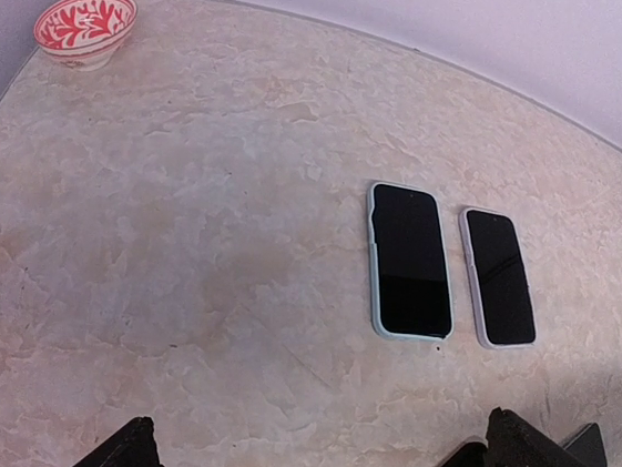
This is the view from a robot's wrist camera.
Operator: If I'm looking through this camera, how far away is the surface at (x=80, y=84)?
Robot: Approximately 13.7 inches.
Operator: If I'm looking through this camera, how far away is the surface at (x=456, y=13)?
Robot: Approximately 19.5 inches.
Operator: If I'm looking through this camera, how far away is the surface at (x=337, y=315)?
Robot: Approximately 12.3 inches.
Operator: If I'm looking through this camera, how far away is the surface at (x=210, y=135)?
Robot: Approximately 14.1 inches.
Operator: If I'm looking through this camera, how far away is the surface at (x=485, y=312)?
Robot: Approximately 13.3 inches.
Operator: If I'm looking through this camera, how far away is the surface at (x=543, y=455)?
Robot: Approximately 2.5 inches.
